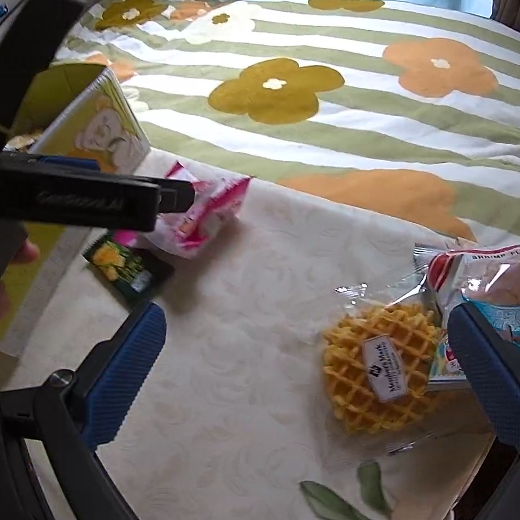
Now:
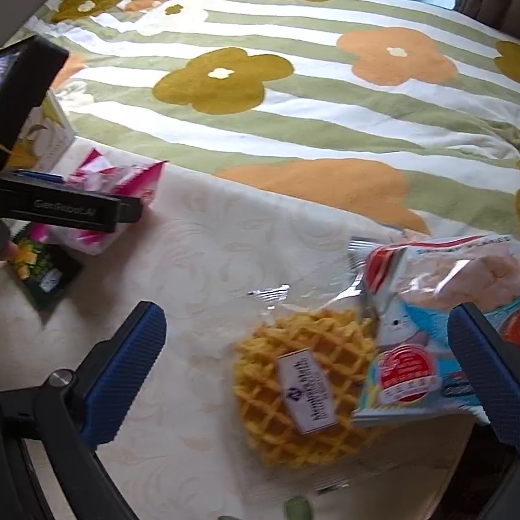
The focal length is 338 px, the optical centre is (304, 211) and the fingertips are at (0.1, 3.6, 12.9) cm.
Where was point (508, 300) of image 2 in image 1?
out of view
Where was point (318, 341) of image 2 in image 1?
[394, 328]
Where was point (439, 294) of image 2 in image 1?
[489, 291]
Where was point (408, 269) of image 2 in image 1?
[465, 271]
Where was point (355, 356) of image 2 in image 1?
[422, 340]
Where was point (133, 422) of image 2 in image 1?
[227, 403]
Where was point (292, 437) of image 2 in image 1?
[371, 406]
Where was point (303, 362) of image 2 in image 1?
[382, 345]
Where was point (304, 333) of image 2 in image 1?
[383, 322]
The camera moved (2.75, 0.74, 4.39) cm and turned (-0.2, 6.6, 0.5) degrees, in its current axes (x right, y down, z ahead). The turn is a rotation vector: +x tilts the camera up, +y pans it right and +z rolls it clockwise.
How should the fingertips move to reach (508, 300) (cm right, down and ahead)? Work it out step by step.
Same point in image 1: out of view, so can't triangulate
Depth by eye ≈ 13.2 cm
Right of the camera ≈ 9.5 cm
Down from the camera ≈ 4.2 cm
From the fingertips = (right, down, depth) - fingertips = (9.5, 4.2, 13.2) - (0.1, 3.6, 12.9) = (9.4, 0.6, 0.3) cm
Between the fingers? no
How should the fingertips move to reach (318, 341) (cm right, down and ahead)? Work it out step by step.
Same point in image 1: (394, 328)
Lens distortion: too large to triangulate
Depth by eye ≈ 16.2 cm
Right of the camera ≈ 0.8 cm
Down from the camera ≈ 6.6 cm
From the fingertips = (right, down, depth) - fingertips = (0.8, 6.6, 16.2) - (0.1, 3.6, 12.9) = (0.7, 3.0, 3.3) cm
Between the fingers? no
